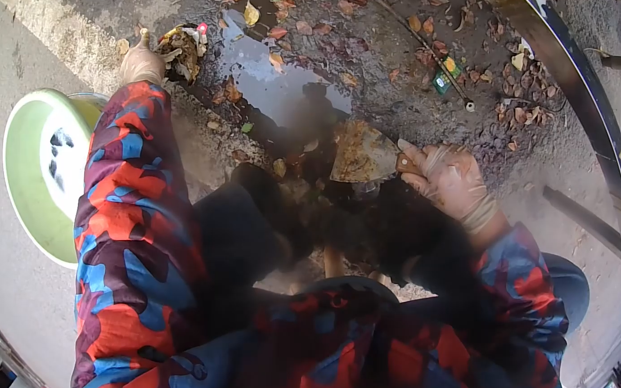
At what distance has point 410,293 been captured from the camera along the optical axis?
738 mm

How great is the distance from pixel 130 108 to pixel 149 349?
29.2 cm

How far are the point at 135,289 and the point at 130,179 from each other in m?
0.11

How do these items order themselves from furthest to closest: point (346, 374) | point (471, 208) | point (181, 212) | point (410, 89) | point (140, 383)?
point (410, 89) > point (471, 208) > point (181, 212) > point (346, 374) > point (140, 383)

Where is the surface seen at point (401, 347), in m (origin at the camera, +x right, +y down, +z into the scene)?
(0.072, 0.118, 0.180)

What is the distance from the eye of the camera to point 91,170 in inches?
8.61

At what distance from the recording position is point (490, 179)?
0.62m

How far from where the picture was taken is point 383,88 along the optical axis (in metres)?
0.54

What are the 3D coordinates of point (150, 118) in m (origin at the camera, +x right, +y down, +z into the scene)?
(-0.199, -0.094, 0.293)

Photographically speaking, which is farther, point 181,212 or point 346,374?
point 181,212

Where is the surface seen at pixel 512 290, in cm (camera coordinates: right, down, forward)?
(25.2, 12.2, 25.8)

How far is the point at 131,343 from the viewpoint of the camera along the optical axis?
5.25 inches

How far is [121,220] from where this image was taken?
0.18 metres

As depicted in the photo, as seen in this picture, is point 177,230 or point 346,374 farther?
point 177,230

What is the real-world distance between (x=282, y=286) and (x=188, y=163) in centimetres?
40.9

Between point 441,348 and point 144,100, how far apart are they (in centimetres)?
43.3

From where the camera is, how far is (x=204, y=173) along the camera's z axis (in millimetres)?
609

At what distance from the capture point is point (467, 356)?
0.576ft

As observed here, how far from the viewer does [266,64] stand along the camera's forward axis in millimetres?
533

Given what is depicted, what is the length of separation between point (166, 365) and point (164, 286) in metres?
0.07

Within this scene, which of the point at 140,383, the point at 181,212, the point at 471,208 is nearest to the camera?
the point at 140,383

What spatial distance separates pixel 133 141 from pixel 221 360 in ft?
0.78
